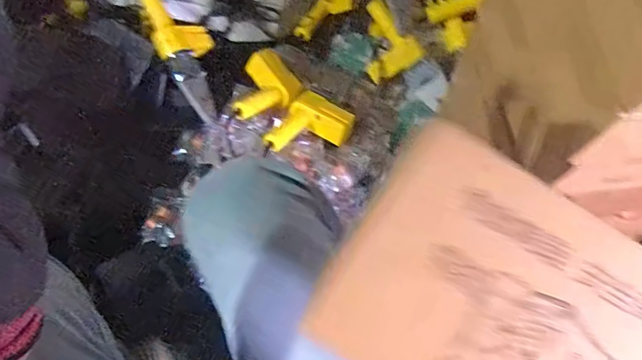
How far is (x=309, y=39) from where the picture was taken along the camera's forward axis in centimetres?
96.6

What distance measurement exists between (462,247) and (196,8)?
811mm

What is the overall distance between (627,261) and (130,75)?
922 millimetres

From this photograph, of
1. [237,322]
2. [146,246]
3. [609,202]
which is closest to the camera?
[237,322]

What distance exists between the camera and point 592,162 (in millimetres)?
388

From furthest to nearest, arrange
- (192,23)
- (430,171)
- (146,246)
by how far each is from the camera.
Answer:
(192,23), (146,246), (430,171)

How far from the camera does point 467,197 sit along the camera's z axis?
20.8 cm

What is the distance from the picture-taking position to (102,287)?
0.716m

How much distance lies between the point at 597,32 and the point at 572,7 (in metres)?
0.041

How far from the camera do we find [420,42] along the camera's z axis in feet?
2.956

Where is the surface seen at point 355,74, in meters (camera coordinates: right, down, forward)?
(0.076, -0.228, 0.969)

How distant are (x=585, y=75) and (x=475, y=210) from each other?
235 mm

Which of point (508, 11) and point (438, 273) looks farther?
point (508, 11)

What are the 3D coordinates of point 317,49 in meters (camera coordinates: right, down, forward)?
(-0.009, -0.287, 0.987)

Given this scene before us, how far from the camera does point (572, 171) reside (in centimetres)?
39.9

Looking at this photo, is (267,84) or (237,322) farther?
(267,84)

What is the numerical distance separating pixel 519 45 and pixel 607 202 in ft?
0.606

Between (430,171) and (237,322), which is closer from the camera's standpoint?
(430,171)

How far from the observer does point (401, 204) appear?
21.0 cm

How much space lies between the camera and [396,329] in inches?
8.73

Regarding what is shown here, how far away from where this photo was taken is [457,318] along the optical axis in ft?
0.720

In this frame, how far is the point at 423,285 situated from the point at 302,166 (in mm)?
563

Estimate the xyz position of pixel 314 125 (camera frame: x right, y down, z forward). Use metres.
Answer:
(-0.011, -0.098, 0.803)
